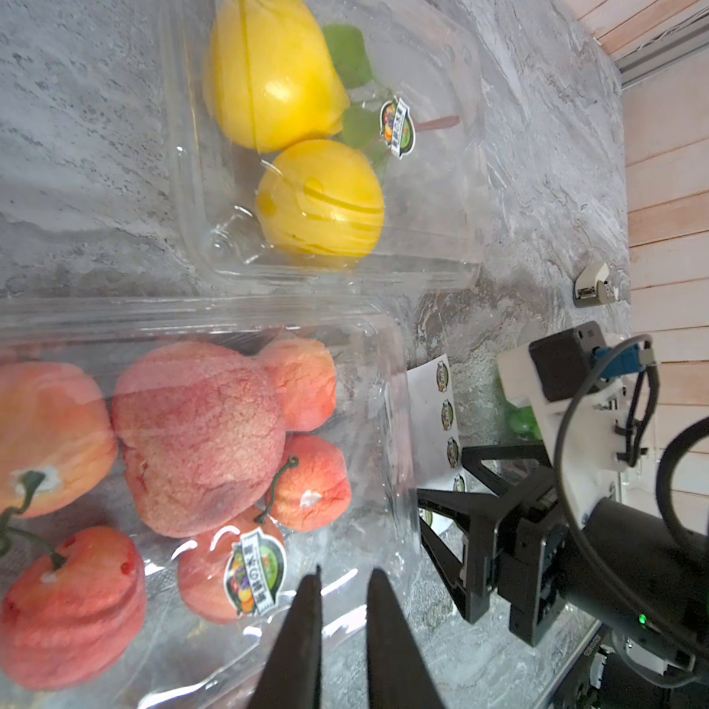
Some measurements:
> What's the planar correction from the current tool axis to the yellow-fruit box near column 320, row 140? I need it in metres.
Move the gripper 0.01 m left and 0.09 m up.
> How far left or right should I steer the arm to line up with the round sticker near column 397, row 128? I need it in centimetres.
Approximately 2 cm right.
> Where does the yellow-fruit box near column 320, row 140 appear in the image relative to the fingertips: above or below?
The yellow-fruit box near column 320, row 140 appears above the fingertips in the image.
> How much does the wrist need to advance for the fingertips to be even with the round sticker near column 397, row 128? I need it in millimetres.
Something like 132 mm.
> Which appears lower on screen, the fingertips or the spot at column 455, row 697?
In the camera image, the spot at column 455, row 697 appears lower than the fingertips.
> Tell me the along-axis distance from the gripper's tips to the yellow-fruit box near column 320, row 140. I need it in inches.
The yellow-fruit box near column 320, row 140: 6 in.
